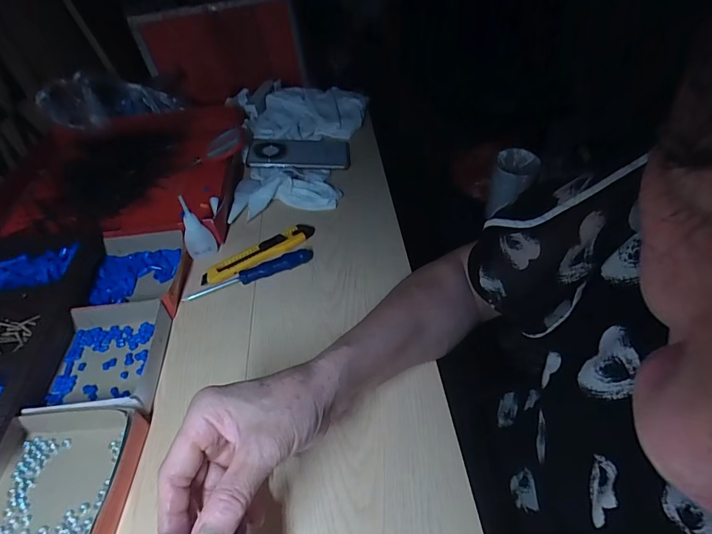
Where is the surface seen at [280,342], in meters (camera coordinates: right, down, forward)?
(-0.083, 0.082, 0.433)

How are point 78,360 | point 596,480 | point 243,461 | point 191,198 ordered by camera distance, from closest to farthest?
1. point 243,461
2. point 596,480
3. point 78,360
4. point 191,198

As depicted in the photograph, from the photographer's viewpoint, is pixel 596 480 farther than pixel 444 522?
No

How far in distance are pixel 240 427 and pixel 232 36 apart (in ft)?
2.686

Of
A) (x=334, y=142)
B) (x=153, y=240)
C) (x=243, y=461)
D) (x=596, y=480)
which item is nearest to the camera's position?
(x=243, y=461)

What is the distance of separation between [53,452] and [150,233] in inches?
10.05

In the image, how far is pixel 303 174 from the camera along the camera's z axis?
61.6cm

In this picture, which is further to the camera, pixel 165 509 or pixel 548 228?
pixel 548 228

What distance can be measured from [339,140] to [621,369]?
56.1 centimetres

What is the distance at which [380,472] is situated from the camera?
337 mm

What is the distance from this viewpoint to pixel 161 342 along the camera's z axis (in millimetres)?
408

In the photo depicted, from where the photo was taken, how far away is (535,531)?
402 mm

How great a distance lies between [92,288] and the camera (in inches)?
18.67

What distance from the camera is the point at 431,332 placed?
365 millimetres

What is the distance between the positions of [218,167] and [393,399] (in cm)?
44.8

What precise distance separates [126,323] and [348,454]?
0.939ft

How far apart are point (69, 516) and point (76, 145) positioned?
610mm

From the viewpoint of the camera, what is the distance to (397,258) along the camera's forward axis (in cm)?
50.8

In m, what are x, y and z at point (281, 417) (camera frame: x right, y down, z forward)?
(-0.048, 0.097, 0.255)

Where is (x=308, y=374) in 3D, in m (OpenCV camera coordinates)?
(-0.034, 0.077, 0.282)

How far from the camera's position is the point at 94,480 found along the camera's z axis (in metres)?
0.419

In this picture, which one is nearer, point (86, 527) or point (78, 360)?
point (86, 527)

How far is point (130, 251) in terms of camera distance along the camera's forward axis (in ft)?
1.692
